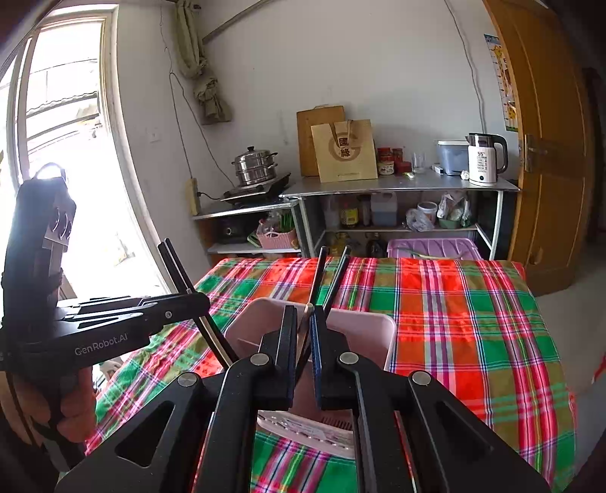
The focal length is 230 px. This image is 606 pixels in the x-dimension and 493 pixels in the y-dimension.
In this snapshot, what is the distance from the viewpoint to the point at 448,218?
1.17m

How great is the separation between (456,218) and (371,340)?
1.31 metres

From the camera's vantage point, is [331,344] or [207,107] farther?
[207,107]

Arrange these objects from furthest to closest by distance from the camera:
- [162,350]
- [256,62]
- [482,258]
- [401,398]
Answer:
1. [256,62]
2. [482,258]
3. [162,350]
4. [401,398]

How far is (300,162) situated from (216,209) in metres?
0.61

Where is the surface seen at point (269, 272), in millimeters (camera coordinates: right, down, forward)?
(-76, 41, 549)

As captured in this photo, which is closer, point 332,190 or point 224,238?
point 332,190

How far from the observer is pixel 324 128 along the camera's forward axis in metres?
1.06

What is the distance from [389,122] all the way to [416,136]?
0.582 ft

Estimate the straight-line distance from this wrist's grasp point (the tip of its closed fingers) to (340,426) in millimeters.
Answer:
189

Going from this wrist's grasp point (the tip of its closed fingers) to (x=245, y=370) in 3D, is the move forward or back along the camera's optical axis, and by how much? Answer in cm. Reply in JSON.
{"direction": "back", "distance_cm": 5.9}

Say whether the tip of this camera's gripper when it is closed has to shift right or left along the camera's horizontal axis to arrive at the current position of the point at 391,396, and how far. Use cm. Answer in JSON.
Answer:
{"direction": "right", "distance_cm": 2.8}

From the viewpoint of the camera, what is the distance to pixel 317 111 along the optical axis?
1.24 meters

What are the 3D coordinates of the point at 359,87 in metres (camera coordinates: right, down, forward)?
(0.347, -0.999, 1.107)

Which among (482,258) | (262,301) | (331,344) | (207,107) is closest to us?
(331,344)

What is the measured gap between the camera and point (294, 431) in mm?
195

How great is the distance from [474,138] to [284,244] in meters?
1.11

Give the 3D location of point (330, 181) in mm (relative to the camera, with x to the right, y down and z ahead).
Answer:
(156, -389, 1203)

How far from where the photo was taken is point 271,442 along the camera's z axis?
0.21m

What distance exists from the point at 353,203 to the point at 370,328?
1.27m

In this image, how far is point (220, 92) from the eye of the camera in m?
1.34

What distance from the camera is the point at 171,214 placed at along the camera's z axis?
1228mm

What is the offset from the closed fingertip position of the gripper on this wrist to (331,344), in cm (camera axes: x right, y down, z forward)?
(1.1, 0.0, -4.0)

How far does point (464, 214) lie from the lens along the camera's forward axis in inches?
43.99

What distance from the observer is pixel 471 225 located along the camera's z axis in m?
1.13

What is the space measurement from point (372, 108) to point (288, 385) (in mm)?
1480

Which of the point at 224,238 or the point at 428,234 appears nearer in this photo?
the point at 428,234
